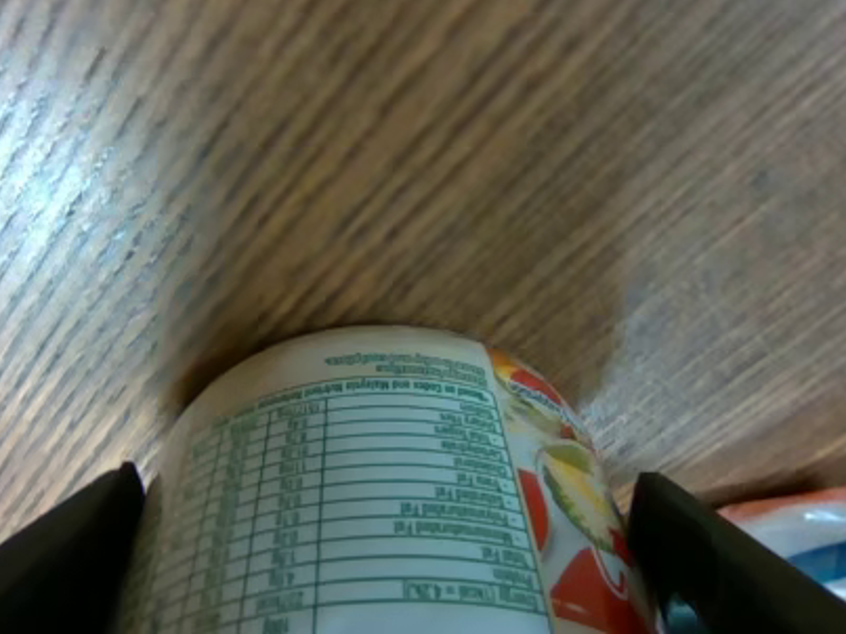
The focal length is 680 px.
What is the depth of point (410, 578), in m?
0.06
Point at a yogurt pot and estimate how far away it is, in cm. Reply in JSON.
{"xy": [389, 504], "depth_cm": 6.9}
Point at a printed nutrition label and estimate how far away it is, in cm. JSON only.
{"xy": [347, 521], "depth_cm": 6.7}
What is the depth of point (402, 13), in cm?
7.3
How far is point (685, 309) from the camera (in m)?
0.10
